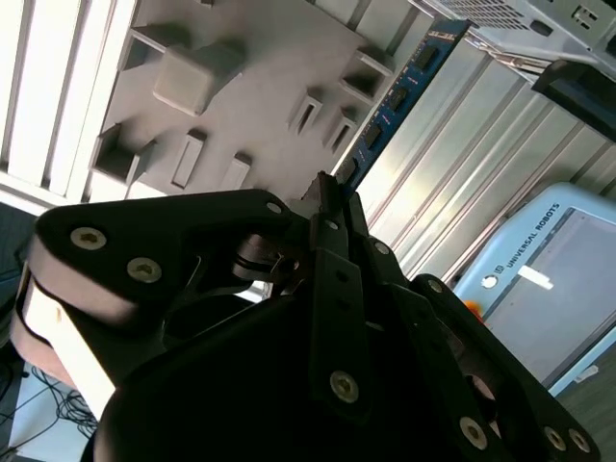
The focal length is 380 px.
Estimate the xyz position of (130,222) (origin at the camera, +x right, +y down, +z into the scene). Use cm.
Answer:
(-3.9, -0.1, 8.4)

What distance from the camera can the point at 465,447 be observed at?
0.064 metres

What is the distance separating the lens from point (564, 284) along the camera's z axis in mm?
422

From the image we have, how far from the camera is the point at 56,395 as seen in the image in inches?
63.41

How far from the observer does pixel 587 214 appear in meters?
0.375

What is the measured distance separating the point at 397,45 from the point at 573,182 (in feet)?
0.766

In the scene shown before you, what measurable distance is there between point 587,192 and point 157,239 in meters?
0.412

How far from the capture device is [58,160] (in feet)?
1.226

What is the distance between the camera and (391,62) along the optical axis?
321mm

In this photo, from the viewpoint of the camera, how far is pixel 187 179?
371mm

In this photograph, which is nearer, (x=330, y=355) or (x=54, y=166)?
(x=330, y=355)

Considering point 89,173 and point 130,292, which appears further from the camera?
point 89,173

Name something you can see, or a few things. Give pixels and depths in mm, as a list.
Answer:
- ram (399,97): 151 mm
- plate (242,105): 343 mm

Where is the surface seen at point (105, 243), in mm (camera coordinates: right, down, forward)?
(-41, 3, 76)

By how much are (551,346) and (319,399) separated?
20.60 inches

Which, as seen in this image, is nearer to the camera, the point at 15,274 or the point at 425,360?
the point at 425,360

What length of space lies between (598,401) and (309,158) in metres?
2.511

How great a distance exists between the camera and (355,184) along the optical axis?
153 millimetres
